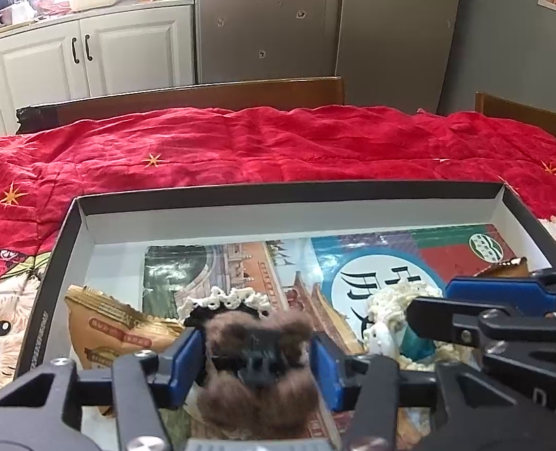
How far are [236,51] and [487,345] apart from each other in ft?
3.883

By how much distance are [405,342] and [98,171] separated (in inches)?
10.68

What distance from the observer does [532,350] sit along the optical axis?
0.087m

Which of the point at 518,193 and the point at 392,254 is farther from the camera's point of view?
the point at 518,193

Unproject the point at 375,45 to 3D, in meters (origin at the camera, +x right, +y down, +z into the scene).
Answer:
(0.334, -0.612, 1.166)

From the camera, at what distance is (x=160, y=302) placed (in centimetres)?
19.9

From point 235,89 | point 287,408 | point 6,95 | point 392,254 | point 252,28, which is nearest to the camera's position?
point 287,408

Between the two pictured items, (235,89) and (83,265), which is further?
(235,89)

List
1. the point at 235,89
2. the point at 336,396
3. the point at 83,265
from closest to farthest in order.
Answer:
the point at 336,396, the point at 83,265, the point at 235,89

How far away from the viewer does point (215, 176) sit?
303 mm

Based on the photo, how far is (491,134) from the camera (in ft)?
1.412

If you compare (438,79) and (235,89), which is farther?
(438,79)

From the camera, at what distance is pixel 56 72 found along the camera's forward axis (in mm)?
1289

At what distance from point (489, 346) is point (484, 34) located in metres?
1.417

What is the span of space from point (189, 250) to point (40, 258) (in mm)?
111

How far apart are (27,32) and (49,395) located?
1646 millimetres

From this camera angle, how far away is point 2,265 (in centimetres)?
21.7

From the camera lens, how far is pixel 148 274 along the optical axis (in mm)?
213

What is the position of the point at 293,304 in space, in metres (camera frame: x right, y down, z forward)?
(0.009, 0.043, 0.207)

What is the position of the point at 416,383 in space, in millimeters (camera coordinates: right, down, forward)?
(37, 41, 89)

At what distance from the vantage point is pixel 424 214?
0.863 ft

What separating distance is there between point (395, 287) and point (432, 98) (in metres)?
1.358

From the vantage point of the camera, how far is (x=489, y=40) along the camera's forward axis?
109.0 centimetres
